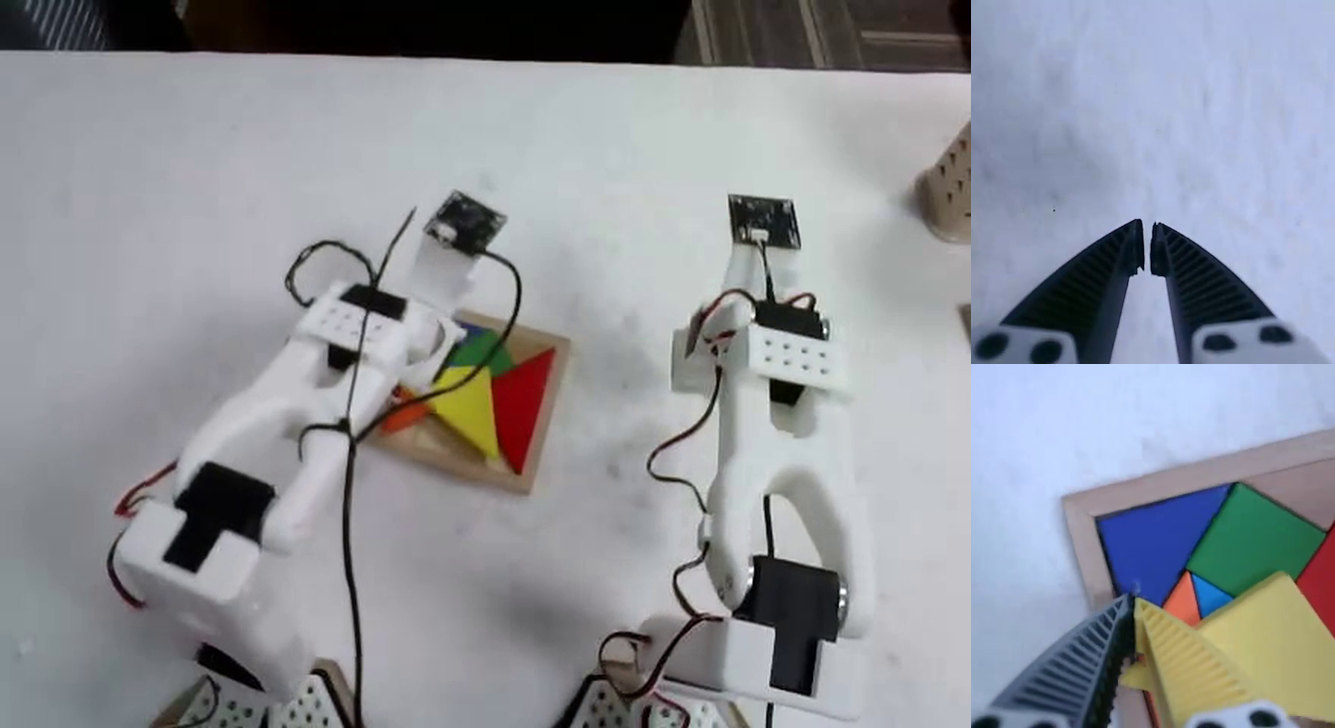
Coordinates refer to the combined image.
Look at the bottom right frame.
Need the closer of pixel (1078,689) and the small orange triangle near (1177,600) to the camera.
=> Pixel (1078,689).
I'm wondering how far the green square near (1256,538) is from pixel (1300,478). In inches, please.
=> 1 inch.
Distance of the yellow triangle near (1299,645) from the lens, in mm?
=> 112 millimetres.
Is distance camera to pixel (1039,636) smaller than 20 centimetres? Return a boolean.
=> True
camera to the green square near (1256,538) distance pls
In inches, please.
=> 5 inches.
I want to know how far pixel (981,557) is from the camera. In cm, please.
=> 14 centimetres.
